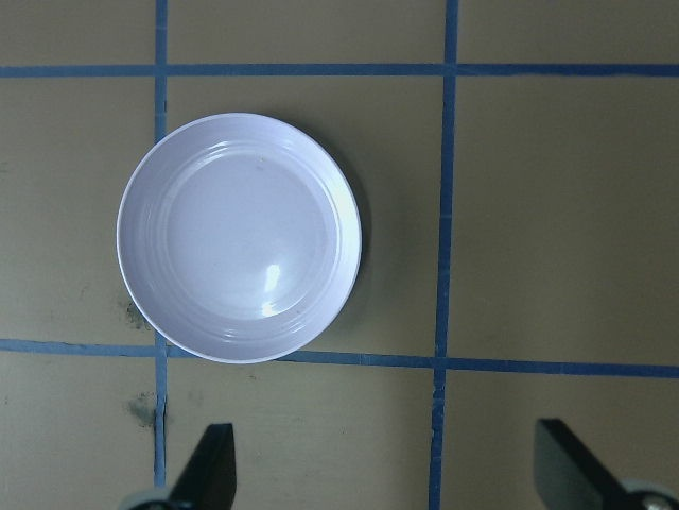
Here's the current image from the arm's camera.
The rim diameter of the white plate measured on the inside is 19 cm.
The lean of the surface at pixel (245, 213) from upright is 89 deg.
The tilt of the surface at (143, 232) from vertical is 55 deg.
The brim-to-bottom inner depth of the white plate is 2 cm.
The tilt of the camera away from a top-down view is 6 deg.
